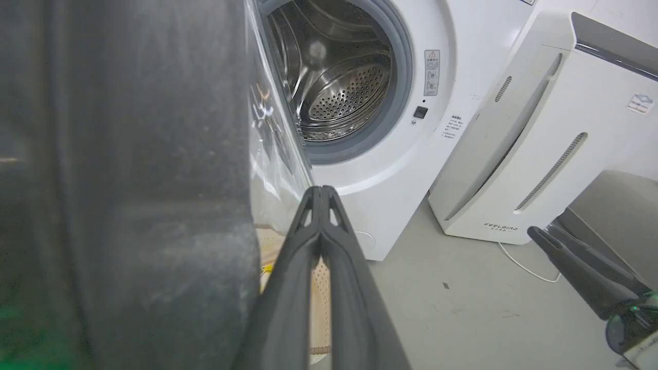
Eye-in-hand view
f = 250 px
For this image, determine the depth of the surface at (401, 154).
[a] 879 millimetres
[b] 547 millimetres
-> b
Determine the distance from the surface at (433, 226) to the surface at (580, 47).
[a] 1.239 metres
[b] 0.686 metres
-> b
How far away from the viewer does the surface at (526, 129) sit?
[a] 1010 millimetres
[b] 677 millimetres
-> b
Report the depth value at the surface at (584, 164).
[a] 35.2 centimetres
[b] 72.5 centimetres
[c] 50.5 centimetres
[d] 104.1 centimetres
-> b
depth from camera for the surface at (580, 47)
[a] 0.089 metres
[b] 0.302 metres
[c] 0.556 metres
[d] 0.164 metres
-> c
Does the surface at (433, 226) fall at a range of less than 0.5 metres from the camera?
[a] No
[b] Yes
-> a
